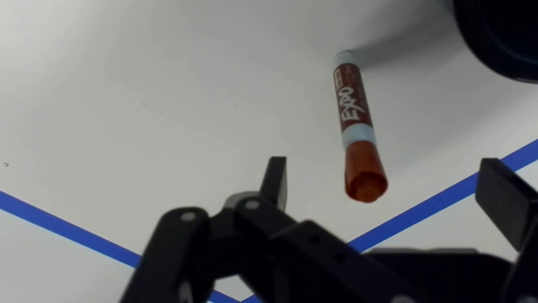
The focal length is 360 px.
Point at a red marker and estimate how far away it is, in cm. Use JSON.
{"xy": [366, 178], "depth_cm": 14.9}
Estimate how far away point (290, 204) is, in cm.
33.1
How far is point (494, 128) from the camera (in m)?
0.285
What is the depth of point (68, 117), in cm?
26.3
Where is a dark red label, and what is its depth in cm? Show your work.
Position in the image: (346, 76)
Opposite edges: (337, 99), (364, 93)
Apparent size = sqrt((364 - 337)^2 + (99 - 93)^2) = 28 px
Real size ≈ 1.6 cm
Depth = focal length * real size / apparent size = 360 * 1.6 / 28 = 20.6 cm
